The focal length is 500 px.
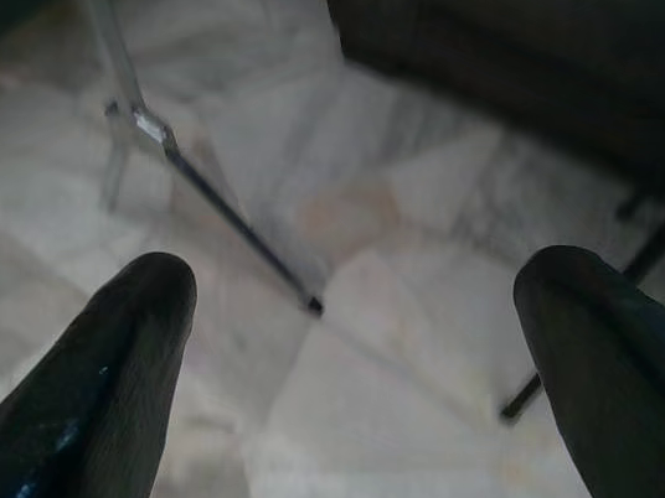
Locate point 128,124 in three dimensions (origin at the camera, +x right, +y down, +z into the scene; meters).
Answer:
(-0.200, -0.122, 0.487)

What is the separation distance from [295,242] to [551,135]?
0.464 m

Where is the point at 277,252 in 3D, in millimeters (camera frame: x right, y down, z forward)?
(-84, 6, 775)

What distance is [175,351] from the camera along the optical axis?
9.2 centimetres

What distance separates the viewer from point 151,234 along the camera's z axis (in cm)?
78.7

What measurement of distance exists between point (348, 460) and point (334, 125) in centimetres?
54.6

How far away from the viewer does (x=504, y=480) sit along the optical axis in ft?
2.069

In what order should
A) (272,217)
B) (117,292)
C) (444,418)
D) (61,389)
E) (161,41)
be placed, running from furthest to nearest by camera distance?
(161,41) > (272,217) > (444,418) > (117,292) > (61,389)

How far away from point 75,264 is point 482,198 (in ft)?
2.167

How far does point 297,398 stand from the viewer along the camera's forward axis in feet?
2.208

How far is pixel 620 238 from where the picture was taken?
0.811m

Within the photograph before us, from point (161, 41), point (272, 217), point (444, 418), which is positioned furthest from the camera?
point (161, 41)

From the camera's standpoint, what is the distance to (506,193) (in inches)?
32.90

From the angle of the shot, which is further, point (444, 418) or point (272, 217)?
point (272, 217)

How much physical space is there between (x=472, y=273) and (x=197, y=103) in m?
0.561

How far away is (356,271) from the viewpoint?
30.11 inches

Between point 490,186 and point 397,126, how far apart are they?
19.0 cm

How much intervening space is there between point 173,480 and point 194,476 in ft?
0.087

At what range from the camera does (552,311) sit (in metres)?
0.089

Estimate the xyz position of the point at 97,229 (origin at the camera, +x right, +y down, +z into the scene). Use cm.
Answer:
(-37.7, -3.1, 79.4)

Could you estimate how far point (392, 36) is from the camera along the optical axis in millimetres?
825

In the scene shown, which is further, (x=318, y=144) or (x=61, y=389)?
(x=318, y=144)

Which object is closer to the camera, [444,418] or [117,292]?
[117,292]
